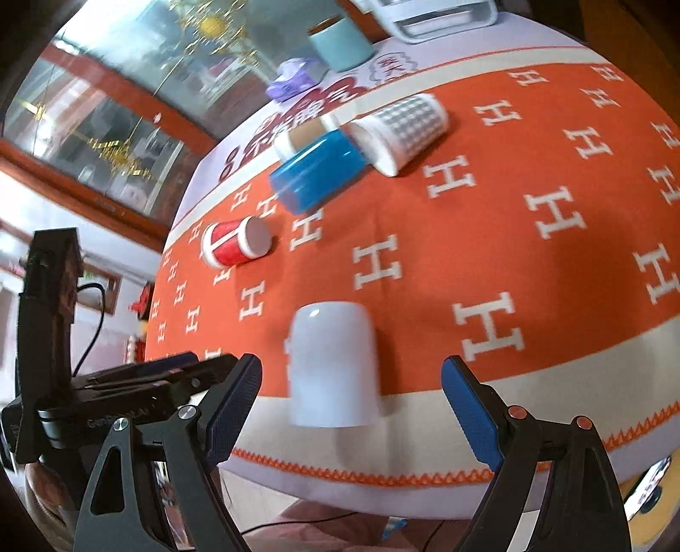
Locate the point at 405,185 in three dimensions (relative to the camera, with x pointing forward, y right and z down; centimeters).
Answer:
(25.2, 5.6, -11.1)

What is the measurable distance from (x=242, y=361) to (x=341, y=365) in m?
0.088

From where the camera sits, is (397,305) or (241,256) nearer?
(397,305)

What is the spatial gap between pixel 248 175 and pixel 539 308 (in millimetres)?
518

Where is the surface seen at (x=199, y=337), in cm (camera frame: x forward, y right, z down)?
(37.2, -24.7, 7.5)

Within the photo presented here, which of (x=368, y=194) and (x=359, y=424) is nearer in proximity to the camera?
(x=359, y=424)

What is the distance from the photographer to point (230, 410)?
0.263 feet

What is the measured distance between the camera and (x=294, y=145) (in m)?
0.292

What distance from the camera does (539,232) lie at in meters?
0.170

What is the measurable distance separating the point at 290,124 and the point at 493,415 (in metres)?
0.575

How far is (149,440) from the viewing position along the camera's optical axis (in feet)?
0.184

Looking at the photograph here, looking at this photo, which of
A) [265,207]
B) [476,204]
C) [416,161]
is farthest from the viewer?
[265,207]

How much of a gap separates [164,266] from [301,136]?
55.5cm

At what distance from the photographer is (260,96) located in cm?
61.4

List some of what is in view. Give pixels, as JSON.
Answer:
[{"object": "tray", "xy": [429, 15]}, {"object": "teal jar", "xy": [340, 42]}]

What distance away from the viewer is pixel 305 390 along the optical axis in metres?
0.178

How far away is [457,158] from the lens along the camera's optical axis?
229 mm

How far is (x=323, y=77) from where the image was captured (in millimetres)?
486
